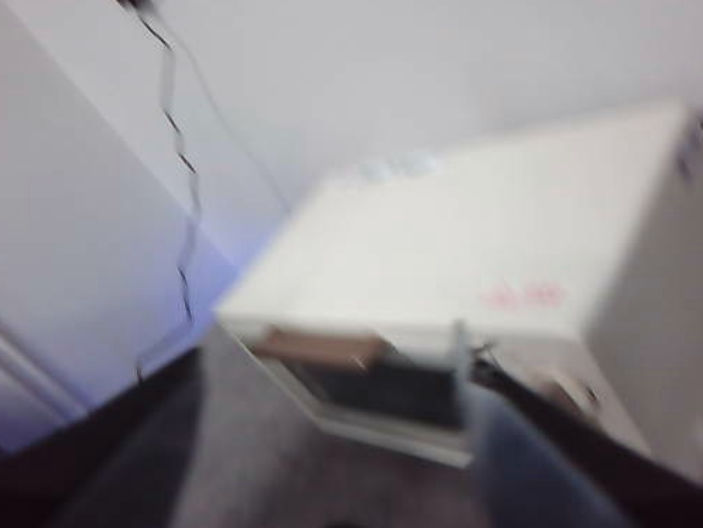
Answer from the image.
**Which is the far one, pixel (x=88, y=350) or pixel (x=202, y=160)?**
pixel (x=88, y=350)

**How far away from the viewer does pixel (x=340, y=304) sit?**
0.442 m

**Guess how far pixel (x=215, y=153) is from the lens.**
1.148 m

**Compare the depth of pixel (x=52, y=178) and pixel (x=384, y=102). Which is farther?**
pixel (x=52, y=178)

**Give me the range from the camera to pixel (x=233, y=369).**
0.861 m

